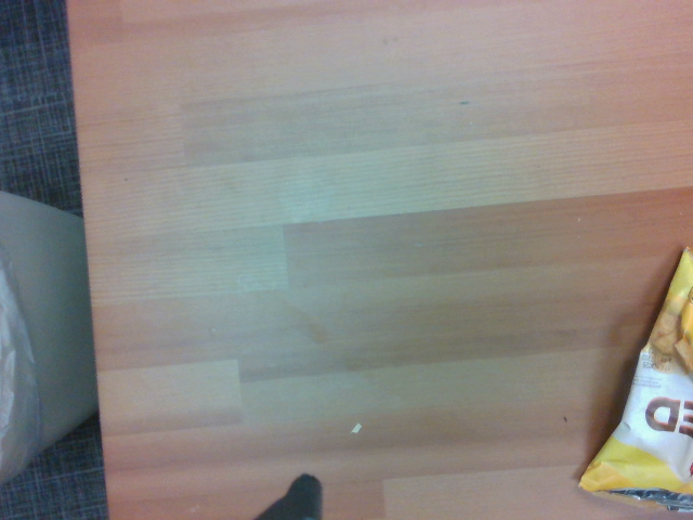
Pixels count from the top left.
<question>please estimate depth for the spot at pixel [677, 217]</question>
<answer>It's about 441 mm away.</answer>
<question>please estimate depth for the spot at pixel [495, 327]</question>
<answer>It's about 442 mm away.</answer>
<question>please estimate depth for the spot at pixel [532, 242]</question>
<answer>It's about 443 mm away.</answer>
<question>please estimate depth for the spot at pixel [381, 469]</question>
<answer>It's about 442 mm away.</answer>
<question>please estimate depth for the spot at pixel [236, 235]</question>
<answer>It's about 448 mm away.</answer>
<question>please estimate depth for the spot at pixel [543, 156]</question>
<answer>It's about 444 mm away.</answer>
